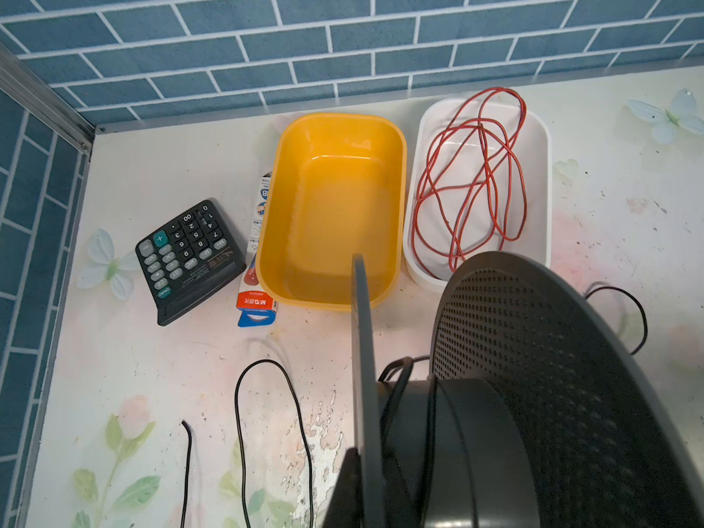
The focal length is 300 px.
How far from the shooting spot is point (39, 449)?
398 millimetres

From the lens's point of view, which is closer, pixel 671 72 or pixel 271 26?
pixel 271 26

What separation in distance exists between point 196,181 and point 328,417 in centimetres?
37.5

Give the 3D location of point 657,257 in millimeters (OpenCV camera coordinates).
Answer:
(404, -8, 372)

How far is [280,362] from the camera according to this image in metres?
0.368

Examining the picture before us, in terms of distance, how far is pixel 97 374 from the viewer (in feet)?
1.259

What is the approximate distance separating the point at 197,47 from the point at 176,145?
13.3 cm

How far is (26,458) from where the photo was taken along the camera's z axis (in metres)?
0.391

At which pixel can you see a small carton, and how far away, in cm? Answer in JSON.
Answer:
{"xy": [254, 302], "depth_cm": 38.1}

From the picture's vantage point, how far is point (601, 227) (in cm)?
39.3

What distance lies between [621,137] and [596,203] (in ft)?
0.391

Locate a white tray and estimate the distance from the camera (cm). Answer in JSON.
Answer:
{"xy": [542, 182], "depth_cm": 35.8}

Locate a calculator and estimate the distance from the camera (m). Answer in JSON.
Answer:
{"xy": [189, 259], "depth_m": 0.401}

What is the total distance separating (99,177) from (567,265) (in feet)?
2.272

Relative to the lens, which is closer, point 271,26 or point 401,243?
point 401,243

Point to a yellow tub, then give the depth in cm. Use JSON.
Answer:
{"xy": [336, 123], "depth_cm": 41.4}

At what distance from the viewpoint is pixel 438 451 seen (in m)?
0.105

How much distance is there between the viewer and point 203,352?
1.251 feet

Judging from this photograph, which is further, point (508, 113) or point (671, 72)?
point (671, 72)

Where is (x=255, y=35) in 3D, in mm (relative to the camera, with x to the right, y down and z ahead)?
(-132, -291, 441)

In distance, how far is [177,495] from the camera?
327 millimetres
